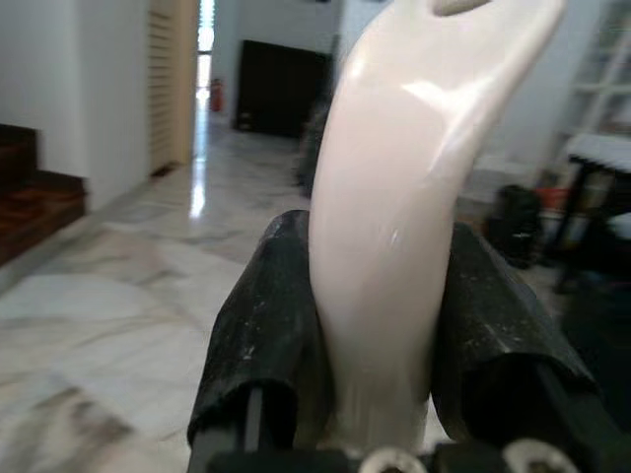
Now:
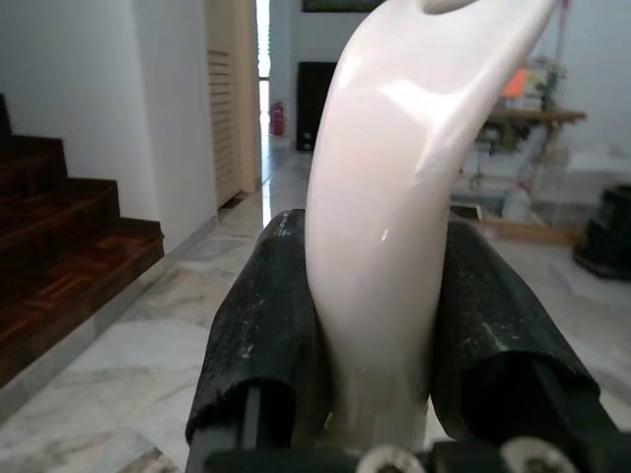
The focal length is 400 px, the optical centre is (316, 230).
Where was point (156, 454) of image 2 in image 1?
[74, 391]
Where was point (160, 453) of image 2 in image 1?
[78, 390]
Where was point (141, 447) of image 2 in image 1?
[60, 385]
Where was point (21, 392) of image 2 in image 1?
out of view
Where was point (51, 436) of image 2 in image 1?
out of view
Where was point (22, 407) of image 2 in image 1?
out of view
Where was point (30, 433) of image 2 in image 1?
out of view
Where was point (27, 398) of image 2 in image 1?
out of view
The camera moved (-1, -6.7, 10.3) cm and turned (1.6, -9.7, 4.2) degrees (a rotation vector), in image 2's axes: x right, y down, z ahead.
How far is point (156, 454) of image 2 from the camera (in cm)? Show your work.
Same point in image 1: (74, 391)
Lens distortion: small
With the camera's turn undone = (74, 391) rotated by (-1.6, 9.7, -4.2) degrees = (168, 405)
Parallax in y = 405 - 454 = -49 px
Pixels from centre = 405 - 230 = 175 px
Depth = (focal length * move down - pixels from centre * move ahead) / parallax = (400 * (-6.7) - 175 * 10.3) / (-49) = (-2680 - 1802.5) / (-49) = -4482.5 / (-49) = 91.5 cm
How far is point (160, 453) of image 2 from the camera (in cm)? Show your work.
Same point in image 1: (78, 390)
Lens distortion: small
With the camera's turn undone = (78, 390) rotated by (-1.6, 9.7, -4.2) degrees = (171, 404)
Parallax in y = 404 - 453 = -49 px
Pixels from centre = 404 - 230 = 174 px
Depth = (focal length * move down - pixels from centre * move ahead) / parallax = (400 * (-6.7) - 174 * 10.3) / (-49) = (-2680 - 1792.2) / (-49) = -4472.2 / (-49) = 91.3 cm
